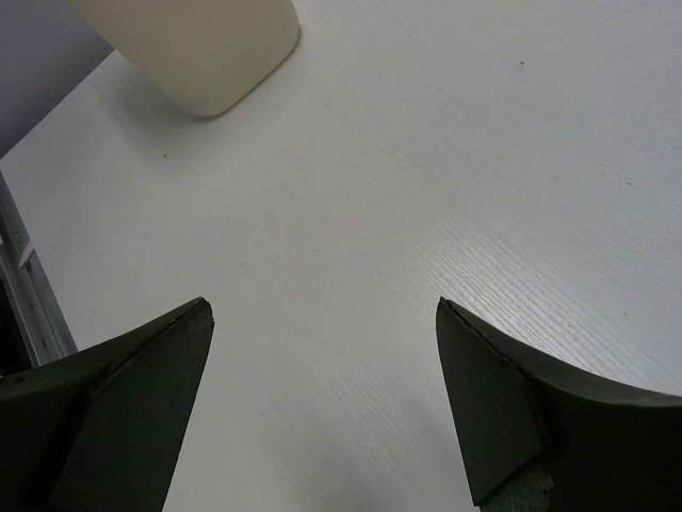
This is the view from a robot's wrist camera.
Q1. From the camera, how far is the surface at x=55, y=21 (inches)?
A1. 23.0 inches

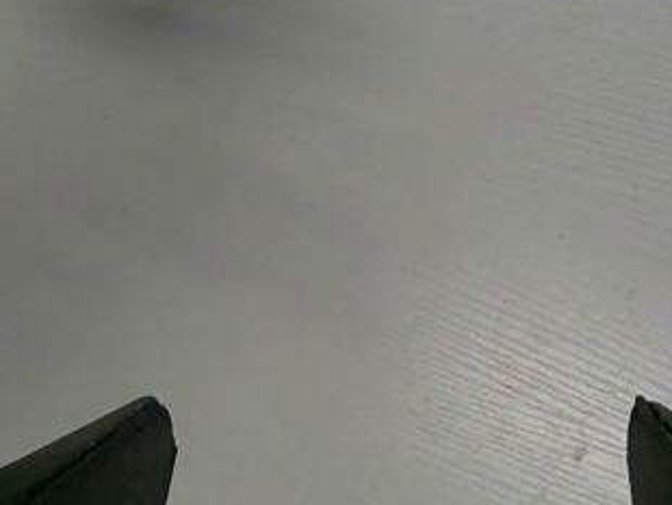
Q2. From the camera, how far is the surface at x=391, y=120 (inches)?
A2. 16.0 inches

